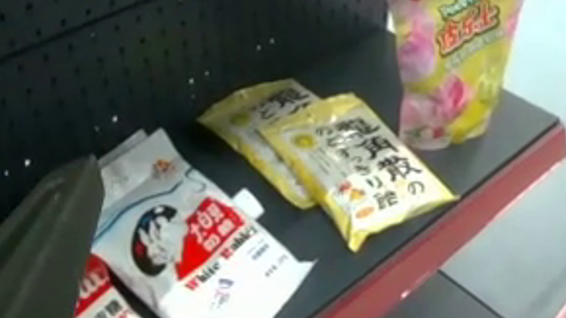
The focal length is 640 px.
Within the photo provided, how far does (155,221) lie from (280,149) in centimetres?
16.5

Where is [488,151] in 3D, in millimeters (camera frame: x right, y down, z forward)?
(230, -7, 703)

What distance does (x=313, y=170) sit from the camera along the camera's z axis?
2.117 ft

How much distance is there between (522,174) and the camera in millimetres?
699

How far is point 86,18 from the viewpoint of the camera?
606mm

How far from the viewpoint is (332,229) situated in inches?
24.39

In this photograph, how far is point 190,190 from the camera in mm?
598

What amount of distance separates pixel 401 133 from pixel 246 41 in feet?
0.680

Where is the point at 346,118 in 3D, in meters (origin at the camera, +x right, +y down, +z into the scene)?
(0.072, -0.044, 0.717)

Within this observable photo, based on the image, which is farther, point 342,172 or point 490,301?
point 490,301

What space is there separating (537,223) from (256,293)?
0.948 meters

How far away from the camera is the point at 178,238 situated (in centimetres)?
56.1

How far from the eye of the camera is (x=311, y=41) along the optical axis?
82.0cm

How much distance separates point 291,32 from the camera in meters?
0.789

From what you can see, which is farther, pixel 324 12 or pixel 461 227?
pixel 324 12

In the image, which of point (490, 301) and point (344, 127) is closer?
point (344, 127)

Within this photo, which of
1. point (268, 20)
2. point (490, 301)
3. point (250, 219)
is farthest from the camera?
point (490, 301)

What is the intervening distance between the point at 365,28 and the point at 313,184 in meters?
0.322

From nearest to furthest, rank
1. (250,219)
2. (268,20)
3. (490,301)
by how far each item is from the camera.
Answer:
1. (250,219)
2. (268,20)
3. (490,301)

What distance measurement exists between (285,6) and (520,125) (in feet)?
1.007

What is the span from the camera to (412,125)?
27.37 inches

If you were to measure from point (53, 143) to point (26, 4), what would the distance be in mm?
142

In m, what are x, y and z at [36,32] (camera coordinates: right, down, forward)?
(-0.218, -0.111, 0.579)
